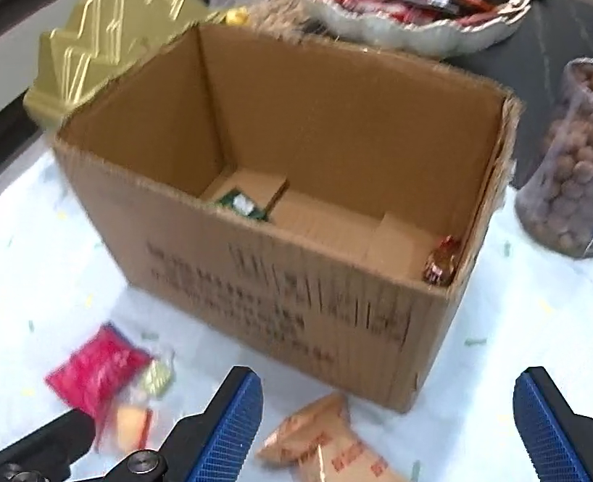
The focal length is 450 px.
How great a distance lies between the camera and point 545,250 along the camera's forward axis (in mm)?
332

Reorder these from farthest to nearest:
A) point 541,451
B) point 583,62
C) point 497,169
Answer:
point 583,62
point 497,169
point 541,451

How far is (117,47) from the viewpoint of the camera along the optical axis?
14.00 inches

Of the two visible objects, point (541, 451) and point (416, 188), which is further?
point (416, 188)

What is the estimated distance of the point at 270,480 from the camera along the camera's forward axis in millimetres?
248

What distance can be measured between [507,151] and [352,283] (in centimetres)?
10.0

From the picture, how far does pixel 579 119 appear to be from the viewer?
259 millimetres

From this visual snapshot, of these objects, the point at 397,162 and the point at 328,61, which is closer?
the point at 328,61

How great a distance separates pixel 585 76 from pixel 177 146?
1.080 feet

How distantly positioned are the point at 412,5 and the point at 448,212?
248 millimetres

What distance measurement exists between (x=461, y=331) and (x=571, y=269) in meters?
0.118

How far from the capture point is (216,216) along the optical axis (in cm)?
17.9

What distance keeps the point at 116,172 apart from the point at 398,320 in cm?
14.6

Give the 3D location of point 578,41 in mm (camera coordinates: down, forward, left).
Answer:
(-350, 593, -461)

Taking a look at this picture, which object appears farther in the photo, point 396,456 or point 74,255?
point 74,255

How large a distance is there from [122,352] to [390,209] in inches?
8.94

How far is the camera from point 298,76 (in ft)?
0.964

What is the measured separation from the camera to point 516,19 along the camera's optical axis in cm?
39.6

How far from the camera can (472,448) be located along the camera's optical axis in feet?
0.801

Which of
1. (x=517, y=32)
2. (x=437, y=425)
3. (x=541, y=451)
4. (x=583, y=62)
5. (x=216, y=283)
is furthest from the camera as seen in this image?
(x=517, y=32)

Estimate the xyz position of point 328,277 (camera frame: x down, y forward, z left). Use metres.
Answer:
(0.014, 0.171, -0.012)

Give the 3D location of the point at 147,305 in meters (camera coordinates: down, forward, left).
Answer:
(0.049, 0.335, 0.118)

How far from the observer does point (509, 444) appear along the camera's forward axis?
0.791 feet
